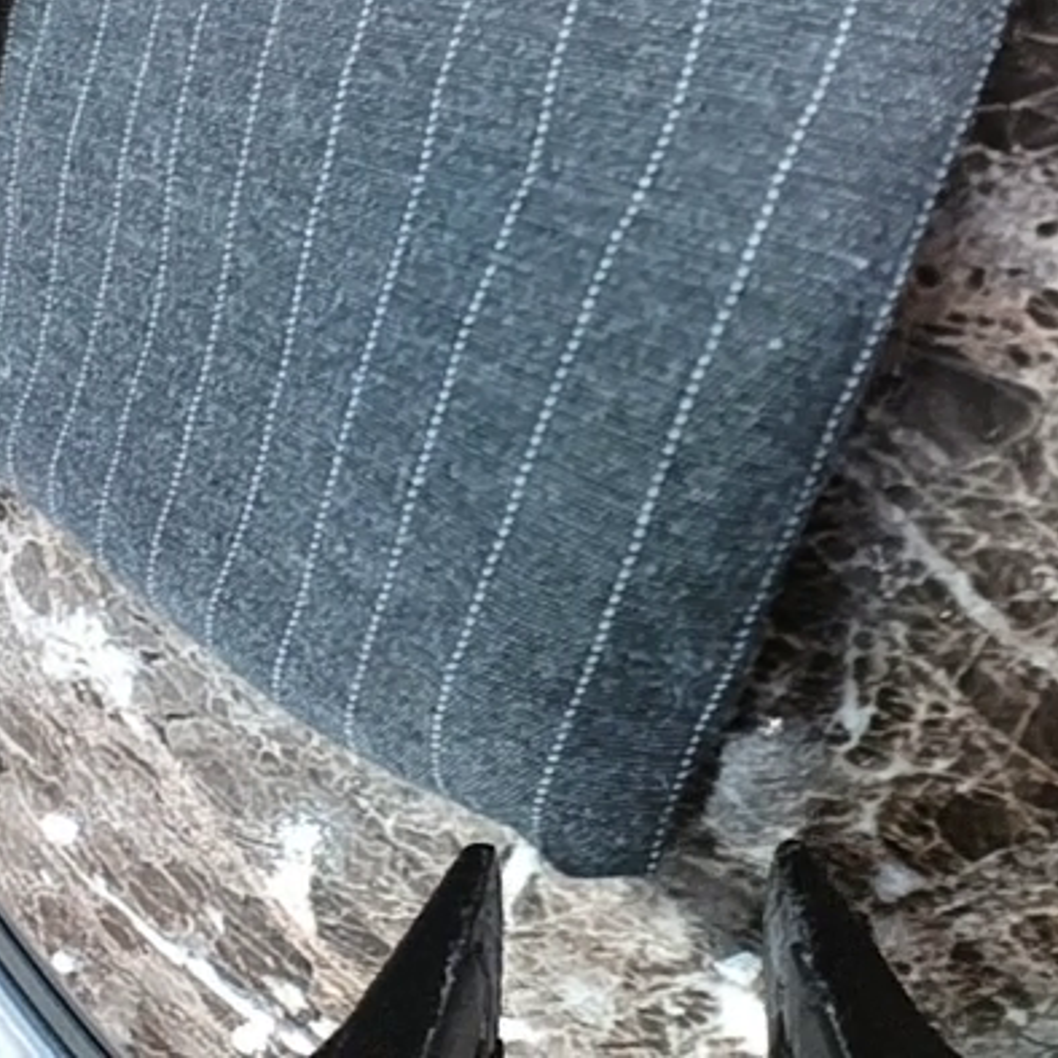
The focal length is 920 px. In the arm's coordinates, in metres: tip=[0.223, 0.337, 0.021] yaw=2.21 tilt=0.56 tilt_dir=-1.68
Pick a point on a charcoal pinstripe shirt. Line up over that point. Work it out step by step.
Charcoal pinstripe shirt: pixel (498, 253)
Going straight down, the gripper lands at: (656, 856)
Error right in the image ~ -0.015 m
Error up in the image ~ 0.069 m
Image right, in the arm's axes = (cos(yaw), sin(yaw)) = (cos(2.21), sin(2.21)) = (-0.597, 0.803)
Image up, in the arm's axes = (-sin(yaw), cos(yaw)) = (-0.803, -0.597)
Move = error right * image right + error up * image up = -0.015 * (-0.597, 0.803) + 0.069 * (-0.803, -0.597) = (-0.046, -0.053) m
New position = tip + move = (0.223, 0.337) + (-0.046, -0.053) = (0.177, 0.284) m
Length of the move = sqrt((-0.046)**2 + (-0.053)**2) = 0.070 m
Lined up already (within 0.02 m)? 0.070 >= 0.02, so no
